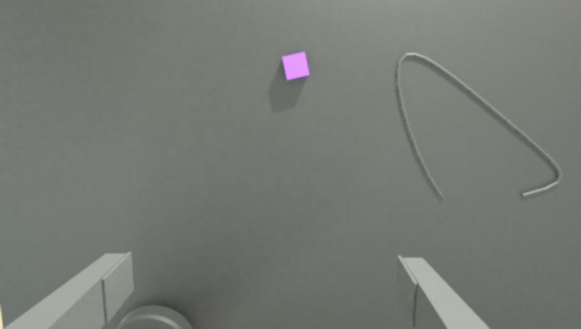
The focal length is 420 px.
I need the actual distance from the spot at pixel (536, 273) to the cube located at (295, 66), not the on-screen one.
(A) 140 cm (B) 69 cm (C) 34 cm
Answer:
C
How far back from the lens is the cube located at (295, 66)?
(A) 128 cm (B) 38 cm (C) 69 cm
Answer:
B
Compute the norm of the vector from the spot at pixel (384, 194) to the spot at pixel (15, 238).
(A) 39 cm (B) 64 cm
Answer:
A
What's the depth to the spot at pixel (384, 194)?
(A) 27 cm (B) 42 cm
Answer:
B
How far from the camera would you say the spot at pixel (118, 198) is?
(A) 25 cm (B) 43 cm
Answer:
B
